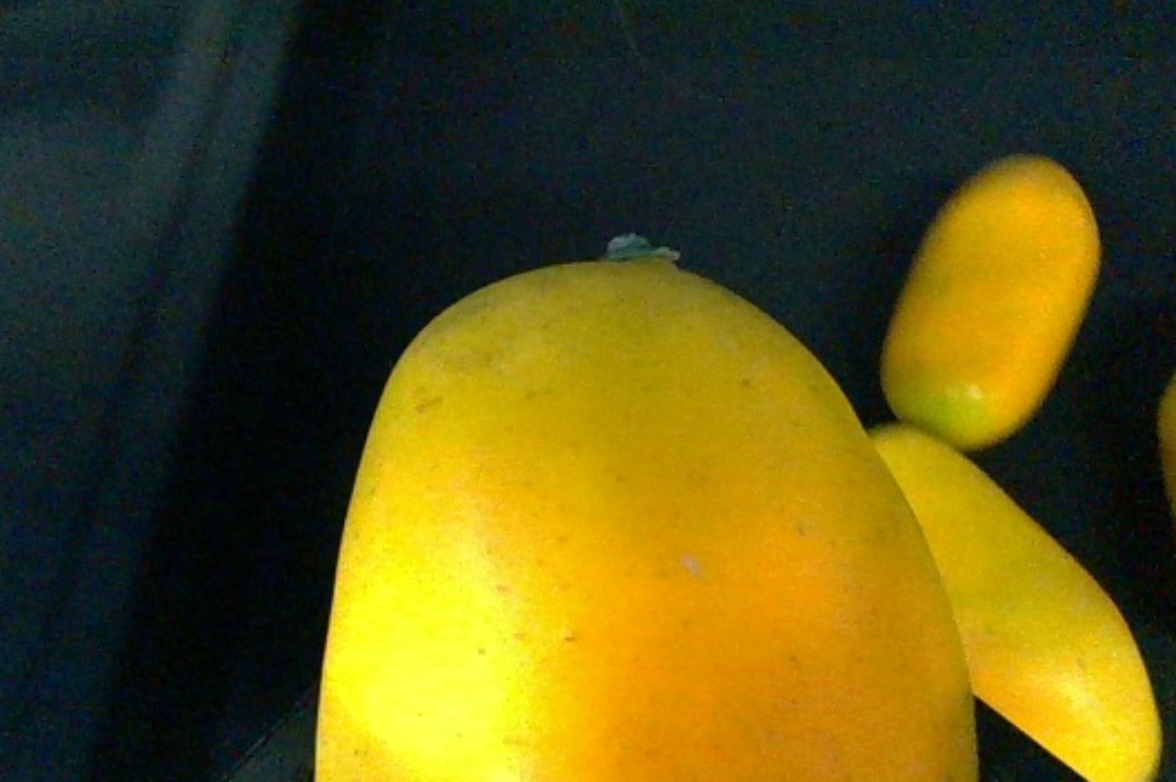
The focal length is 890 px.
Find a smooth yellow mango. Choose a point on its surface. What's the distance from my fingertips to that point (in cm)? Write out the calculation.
Where the fingertips would meet: at (604, 682), depth ≈ 10.0 cm
Smooth yellow mango: at (645, 652), depth ≈ 6.4 cm
Forward = object depth - fingertip depth = 6.4 - 10.0 = -3.6 cm
Right of the fingertips ≈ 0.0 cm
Down from the fingertips ≈ -1.0 cm
Total distance = √(forward² + right² + down²) = √((-3.6)² + 0.0² + (-1.0)²) = 3.7 cm
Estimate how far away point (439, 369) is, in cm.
7.9
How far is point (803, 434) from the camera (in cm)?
7.4
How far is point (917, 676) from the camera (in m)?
0.07
